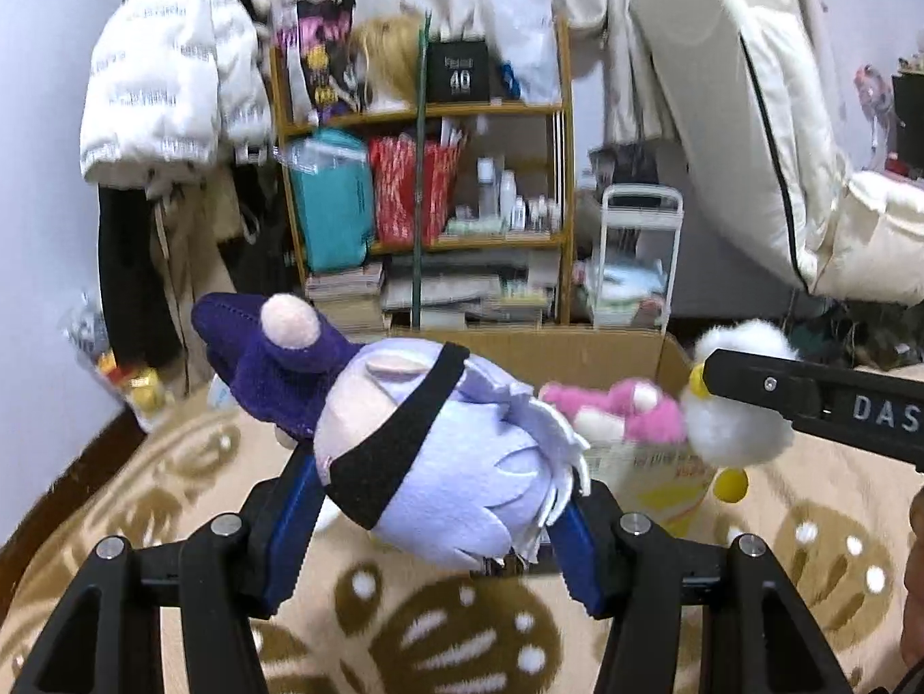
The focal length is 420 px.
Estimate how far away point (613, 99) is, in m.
0.956
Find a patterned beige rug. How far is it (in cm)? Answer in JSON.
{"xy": [369, 687], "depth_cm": 18.5}
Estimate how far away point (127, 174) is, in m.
0.591
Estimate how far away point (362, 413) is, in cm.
8.6
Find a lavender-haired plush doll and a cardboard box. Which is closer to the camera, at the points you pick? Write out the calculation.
Lavender-haired plush doll: at (437, 453), depth ~ 8.2 cm
Cardboard box: at (665, 483), depth ~ 22.3 cm
Compare the depths: 8.2 < 22.3
Closer to the camera: lavender-haired plush doll
